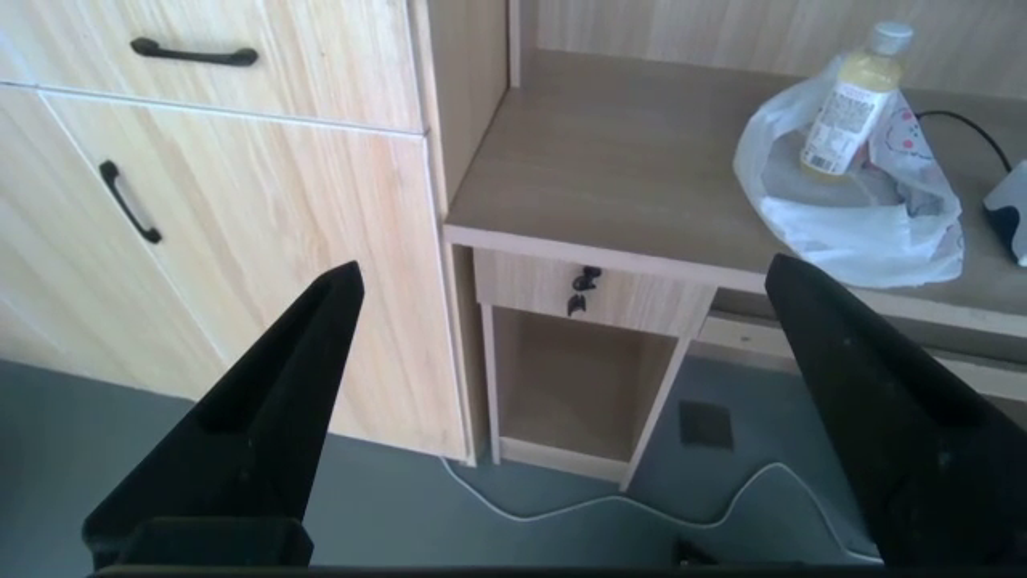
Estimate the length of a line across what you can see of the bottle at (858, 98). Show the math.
True size ≈ 5.6 cm
Opposite edges: (834, 87), (881, 110)
Size in the image = sqrt((881 - 834)^2 + (110 - 87)^2) = 52 px
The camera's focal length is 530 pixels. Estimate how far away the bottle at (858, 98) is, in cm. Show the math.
Depth = focal length * true size / size in the image = 530 * 5.6 / 52 = 57.1 cm
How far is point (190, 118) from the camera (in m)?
0.56
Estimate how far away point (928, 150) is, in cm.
64.4
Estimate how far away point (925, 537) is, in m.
0.08
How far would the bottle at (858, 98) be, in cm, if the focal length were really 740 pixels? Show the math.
Depth = focal length * true size / size in the image = 740 * 5.6 / 52 = 79.7 cm
